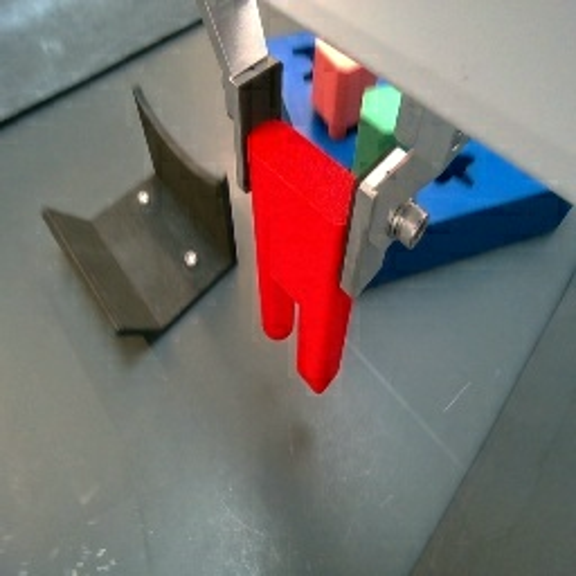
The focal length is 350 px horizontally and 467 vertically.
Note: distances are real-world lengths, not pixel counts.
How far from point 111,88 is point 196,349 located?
0.301m

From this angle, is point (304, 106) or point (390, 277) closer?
point (390, 277)

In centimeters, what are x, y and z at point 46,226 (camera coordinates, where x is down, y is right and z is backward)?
(-4.5, -22.0, -32.7)

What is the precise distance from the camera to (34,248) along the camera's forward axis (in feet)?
1.033

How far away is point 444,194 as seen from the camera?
277 mm

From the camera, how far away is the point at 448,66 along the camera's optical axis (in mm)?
64

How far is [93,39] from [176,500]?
0.419 m

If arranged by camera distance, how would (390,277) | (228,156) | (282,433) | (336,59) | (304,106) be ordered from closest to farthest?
(282,433) < (336,59) < (390,277) < (304,106) < (228,156)

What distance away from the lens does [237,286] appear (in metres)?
0.299

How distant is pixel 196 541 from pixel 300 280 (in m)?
0.147

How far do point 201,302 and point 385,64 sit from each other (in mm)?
239

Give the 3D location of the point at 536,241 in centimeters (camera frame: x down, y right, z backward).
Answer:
(-3.4, 23.6, -32.3)

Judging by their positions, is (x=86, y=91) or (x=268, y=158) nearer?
(x=268, y=158)

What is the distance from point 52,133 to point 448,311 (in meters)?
0.428

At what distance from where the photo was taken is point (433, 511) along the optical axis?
224mm

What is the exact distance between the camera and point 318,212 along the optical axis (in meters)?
0.124

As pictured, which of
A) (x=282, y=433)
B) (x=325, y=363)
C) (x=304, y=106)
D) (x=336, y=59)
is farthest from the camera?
(x=304, y=106)

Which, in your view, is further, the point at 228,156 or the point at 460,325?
the point at 228,156

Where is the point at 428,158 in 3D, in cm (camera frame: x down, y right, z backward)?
(-2.7, 4.0, -9.6)

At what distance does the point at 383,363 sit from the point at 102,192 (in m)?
0.290

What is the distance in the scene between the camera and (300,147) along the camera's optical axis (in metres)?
0.137

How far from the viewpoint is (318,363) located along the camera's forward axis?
0.181 meters

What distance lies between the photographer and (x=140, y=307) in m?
0.275
